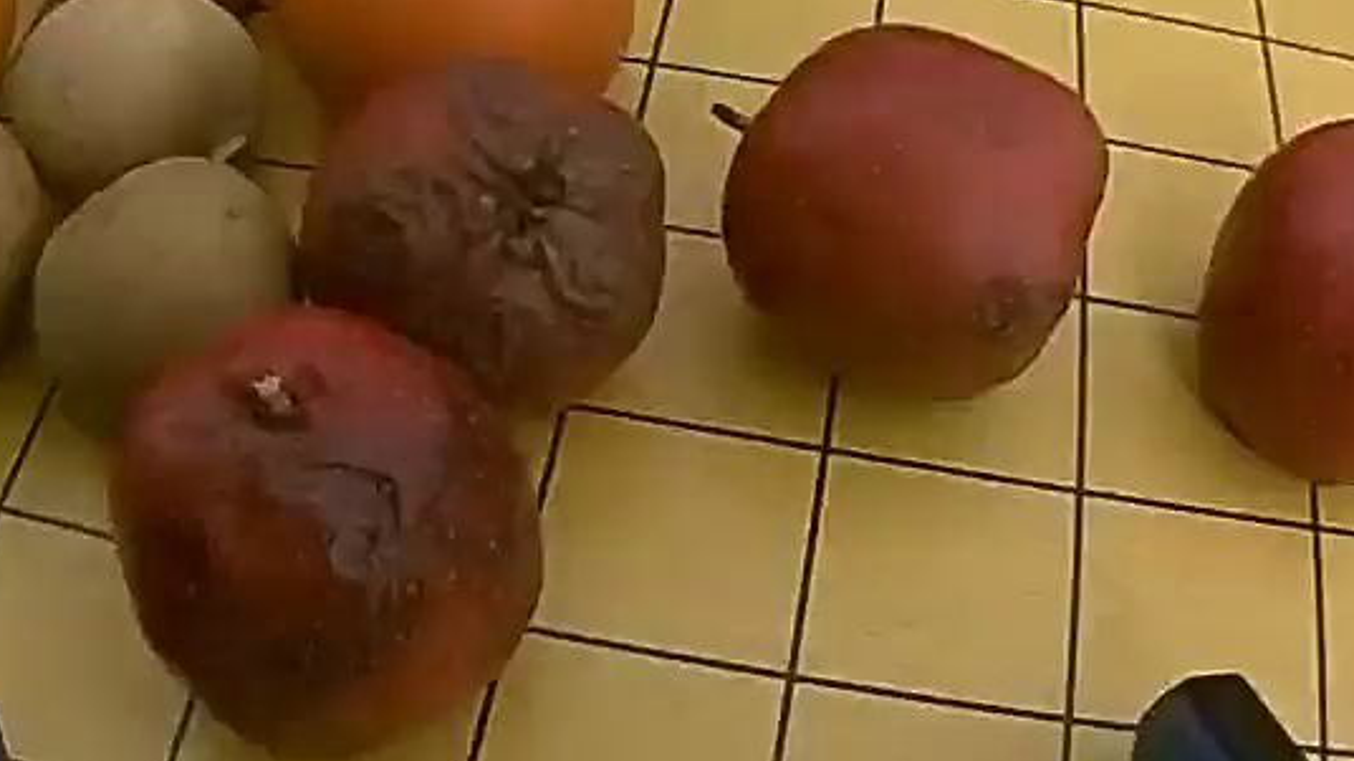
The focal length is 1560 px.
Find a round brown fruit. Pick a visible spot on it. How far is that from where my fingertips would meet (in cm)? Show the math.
Where the fingertips would meet: pixel (586, 698), depth ≈ 12.9 cm
Round brown fruit: pixel (322, 499), depth ≈ 10.0 cm
Ahead = object depth − fingertip depth = 10.0 − 12.9 = -2.9 cm
Right of the fingertips ≈ -1.7 cm
Down from the fingertips ≈ -2.2 cm
Distance = √(ahead² + right² + down²) = √((-2.9)² + (-1.7)² + (-2.2)²) = 4.0 cm
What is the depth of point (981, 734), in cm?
12.1
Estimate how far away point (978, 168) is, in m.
0.12
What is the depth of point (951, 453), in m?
0.14
